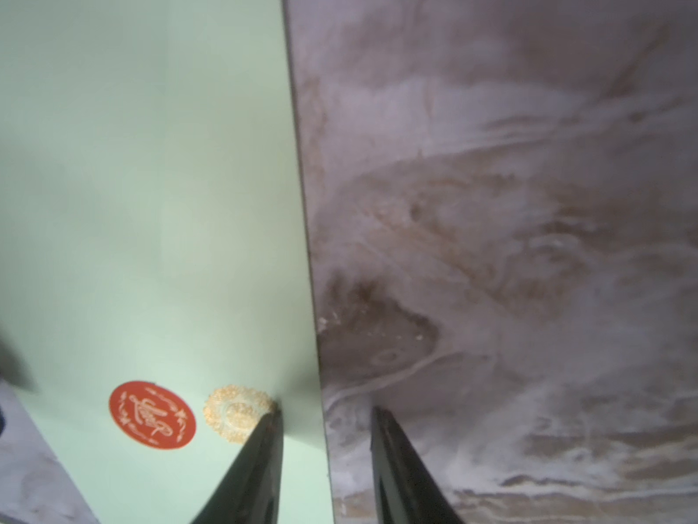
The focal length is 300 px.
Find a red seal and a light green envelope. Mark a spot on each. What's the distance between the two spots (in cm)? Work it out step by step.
Red seal: pixel (150, 413), depth ≈ 10.3 cm
Light green envelope: pixel (110, 218), depth ≈ 7.5 cm
Offset in the image plane ≈ 6.0 cm
Depth offset = 10.3 - 7.5 = 2.8 cm
Distance = sqrt(offset in the image plane^2 + depth offset^2) = sqrt(6.0^2 + 2.8^2) = 6.6 cm
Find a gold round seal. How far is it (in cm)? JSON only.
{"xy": [238, 406], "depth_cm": 9.7}
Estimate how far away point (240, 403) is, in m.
0.096
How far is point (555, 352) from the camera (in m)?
0.078
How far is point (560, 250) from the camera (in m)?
0.067
